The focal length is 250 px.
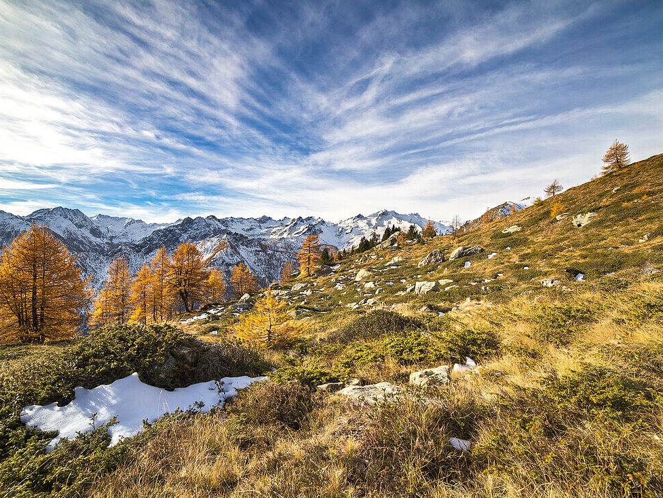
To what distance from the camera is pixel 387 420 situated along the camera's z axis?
10.7 ft

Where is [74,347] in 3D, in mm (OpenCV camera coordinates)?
(-5329, 2062, 5028)

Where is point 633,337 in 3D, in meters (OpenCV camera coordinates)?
(6.02, 1.78, 5.11)

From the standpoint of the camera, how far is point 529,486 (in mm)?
2368

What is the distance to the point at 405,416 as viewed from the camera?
3216 millimetres

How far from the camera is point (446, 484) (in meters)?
2.46

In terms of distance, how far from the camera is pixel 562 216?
25.8m

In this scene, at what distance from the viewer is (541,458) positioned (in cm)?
252

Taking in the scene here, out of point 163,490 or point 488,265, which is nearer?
point 163,490

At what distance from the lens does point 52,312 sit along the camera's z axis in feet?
57.8

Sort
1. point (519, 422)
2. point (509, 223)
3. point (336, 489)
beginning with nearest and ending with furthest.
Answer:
1. point (336, 489)
2. point (519, 422)
3. point (509, 223)

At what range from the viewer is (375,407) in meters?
3.65

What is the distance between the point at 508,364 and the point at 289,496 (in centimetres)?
474

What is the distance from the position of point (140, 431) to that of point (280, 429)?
2117 millimetres

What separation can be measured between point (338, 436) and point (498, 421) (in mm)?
2029

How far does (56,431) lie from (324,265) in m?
46.9

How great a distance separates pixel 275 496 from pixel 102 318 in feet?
142

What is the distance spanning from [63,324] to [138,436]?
75.1 ft

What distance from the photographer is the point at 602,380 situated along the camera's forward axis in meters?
3.37

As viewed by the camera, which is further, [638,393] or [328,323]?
[328,323]

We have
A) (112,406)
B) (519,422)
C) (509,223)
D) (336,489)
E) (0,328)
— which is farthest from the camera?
(509,223)

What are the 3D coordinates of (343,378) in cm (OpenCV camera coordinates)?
(25, 287, 550)

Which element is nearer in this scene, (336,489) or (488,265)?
(336,489)
